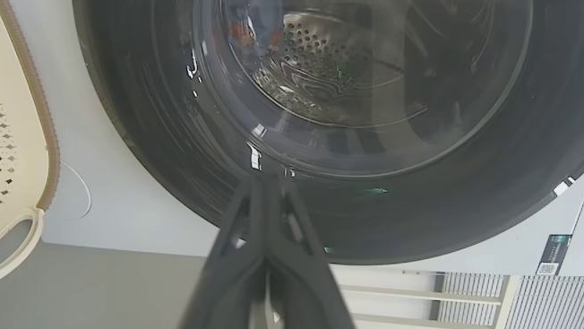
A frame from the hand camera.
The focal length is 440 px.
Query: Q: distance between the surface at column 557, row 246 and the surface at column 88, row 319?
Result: 684 millimetres.
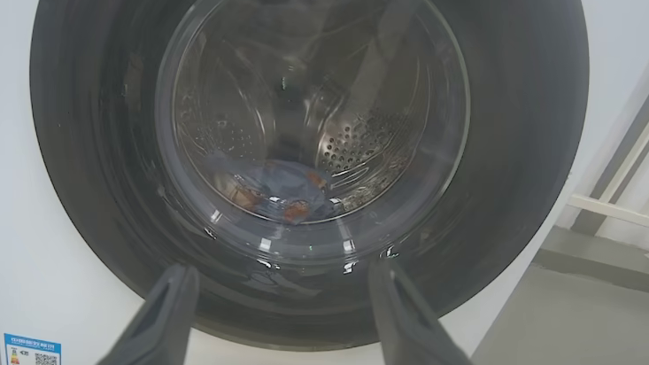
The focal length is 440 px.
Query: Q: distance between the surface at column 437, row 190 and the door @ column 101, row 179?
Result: 313 millimetres.
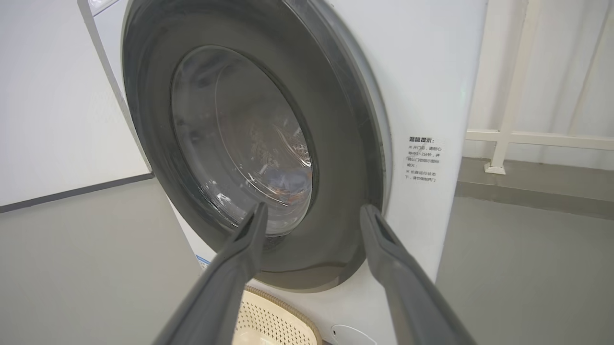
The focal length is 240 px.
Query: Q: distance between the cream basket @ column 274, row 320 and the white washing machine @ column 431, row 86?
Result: 490 millimetres.
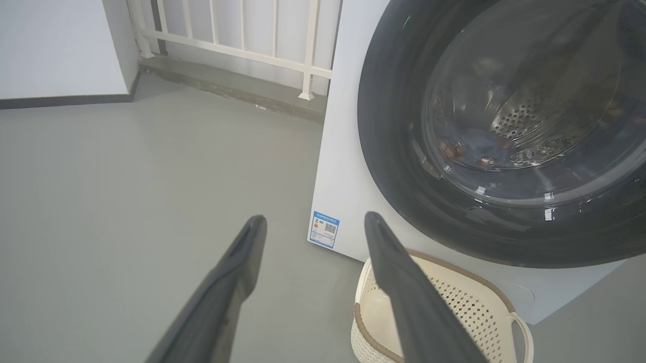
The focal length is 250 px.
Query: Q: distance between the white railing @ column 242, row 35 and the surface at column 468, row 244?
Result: 1189 millimetres.
